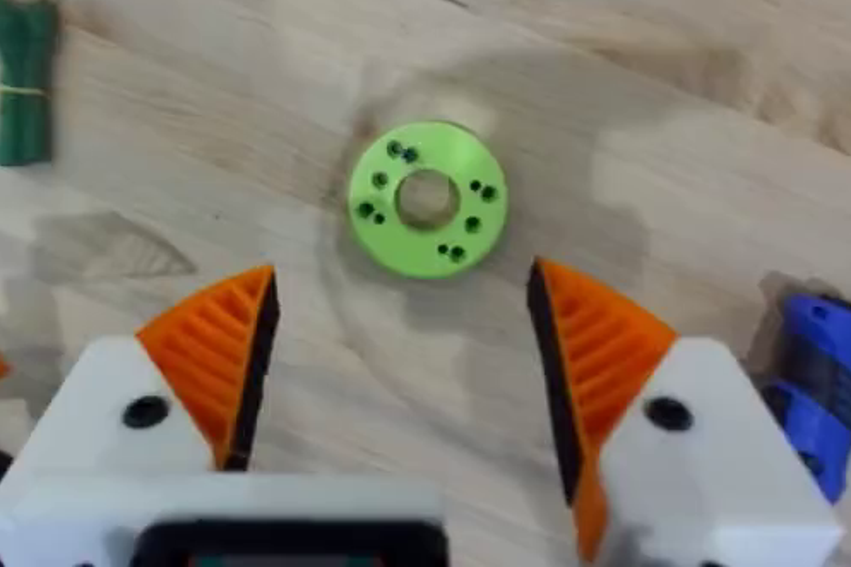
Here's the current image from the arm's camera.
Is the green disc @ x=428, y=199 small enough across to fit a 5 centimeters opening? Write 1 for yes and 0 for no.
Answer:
0
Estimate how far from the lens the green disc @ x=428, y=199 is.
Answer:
roughly 0.369 meters
